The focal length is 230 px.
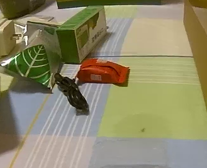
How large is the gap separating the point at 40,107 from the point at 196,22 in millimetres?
229

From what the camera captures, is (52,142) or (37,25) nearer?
(52,142)

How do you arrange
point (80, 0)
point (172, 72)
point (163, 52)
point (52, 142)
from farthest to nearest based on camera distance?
point (80, 0), point (163, 52), point (172, 72), point (52, 142)

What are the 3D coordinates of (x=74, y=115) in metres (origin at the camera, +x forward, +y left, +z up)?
(0.255, 0.031, -0.033)

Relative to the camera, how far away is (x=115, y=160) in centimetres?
19.4

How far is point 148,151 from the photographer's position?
200 mm

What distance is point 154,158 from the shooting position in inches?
7.57

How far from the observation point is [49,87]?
0.996 ft

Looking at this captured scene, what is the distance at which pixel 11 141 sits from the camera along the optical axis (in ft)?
0.76

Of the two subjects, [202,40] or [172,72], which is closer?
[202,40]

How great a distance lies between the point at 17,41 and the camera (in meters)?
0.44

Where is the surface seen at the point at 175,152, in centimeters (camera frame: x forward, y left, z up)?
(19.5, -6.4, -5.9)

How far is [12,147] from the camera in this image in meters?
0.22

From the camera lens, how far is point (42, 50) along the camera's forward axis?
32.7 centimetres

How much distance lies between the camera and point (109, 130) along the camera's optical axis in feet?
0.75

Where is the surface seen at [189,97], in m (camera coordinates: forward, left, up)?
(0.261, -0.097, -0.013)

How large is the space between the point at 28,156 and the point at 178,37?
319 mm

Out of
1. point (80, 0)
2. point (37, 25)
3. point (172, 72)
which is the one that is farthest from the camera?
point (80, 0)

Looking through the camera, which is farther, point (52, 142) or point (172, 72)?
point (172, 72)

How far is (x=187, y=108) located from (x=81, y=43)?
0.596 ft

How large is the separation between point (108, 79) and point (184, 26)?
236 mm

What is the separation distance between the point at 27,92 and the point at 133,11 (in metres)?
0.35

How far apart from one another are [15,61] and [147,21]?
0.29 m
